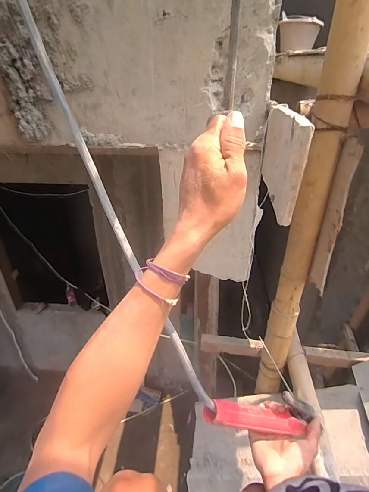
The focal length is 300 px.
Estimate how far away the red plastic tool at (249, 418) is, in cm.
46.2
